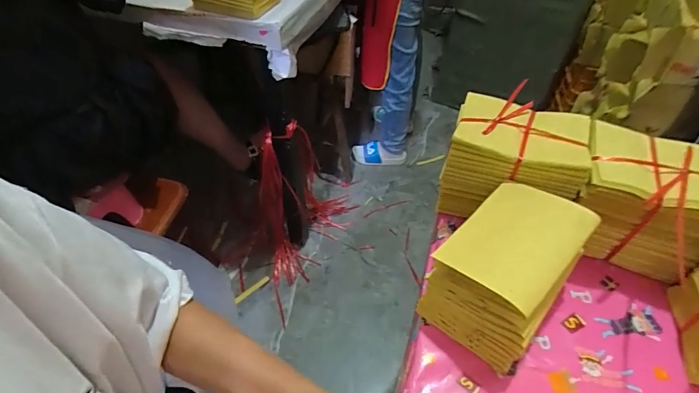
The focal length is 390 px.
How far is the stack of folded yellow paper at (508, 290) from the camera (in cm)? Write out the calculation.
Edges: (547, 192), (459, 343)
Real size ≈ 20.6 cm
Apparent size = √((547 − 459)² + (343 − 192)²) = 175 px
Depth = focal length × real size / apparent size = 390 × 20.6 / 175 = 45.9 cm
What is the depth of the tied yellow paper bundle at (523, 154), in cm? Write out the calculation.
Edges: (442, 166), (592, 165)
Real size ≈ 20.9 cm
Apparent size = √((592 − 442)² + (166 − 165)²) = 150 px
Depth = focal length × real size / apparent size = 390 × 20.9 / 150 = 54.3 cm
